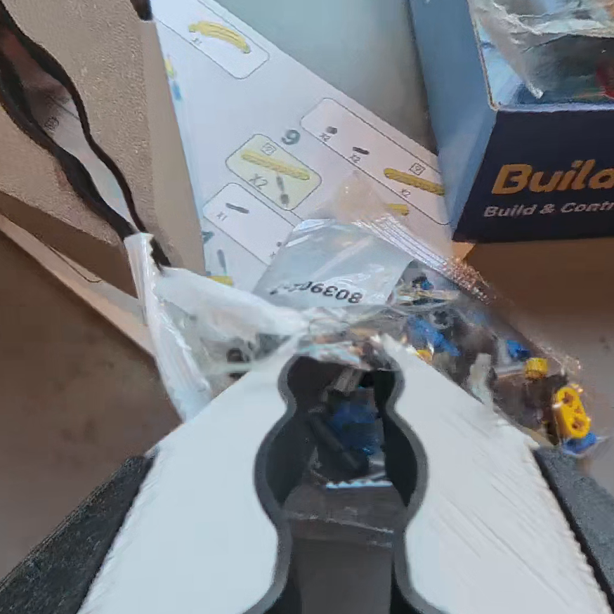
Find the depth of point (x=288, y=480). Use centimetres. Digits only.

10.0

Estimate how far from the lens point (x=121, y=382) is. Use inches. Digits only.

7.2

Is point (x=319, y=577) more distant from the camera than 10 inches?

no

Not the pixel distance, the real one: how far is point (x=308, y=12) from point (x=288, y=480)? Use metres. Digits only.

0.222

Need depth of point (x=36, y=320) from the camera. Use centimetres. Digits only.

19.5

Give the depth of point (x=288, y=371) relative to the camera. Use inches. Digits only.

4.6

